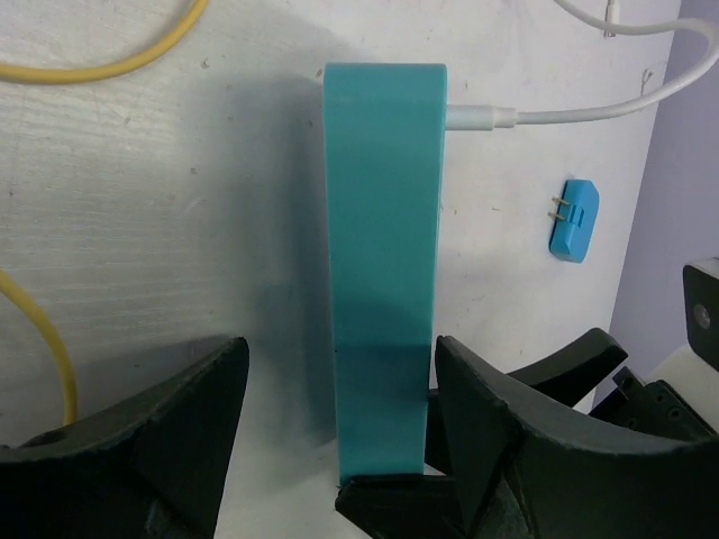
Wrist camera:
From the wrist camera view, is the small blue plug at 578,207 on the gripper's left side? nope
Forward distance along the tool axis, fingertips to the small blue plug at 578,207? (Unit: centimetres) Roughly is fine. 19
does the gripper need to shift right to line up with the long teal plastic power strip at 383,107 yep
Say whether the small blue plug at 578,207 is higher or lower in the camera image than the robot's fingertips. higher
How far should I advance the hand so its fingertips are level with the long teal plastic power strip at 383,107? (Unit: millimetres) 24
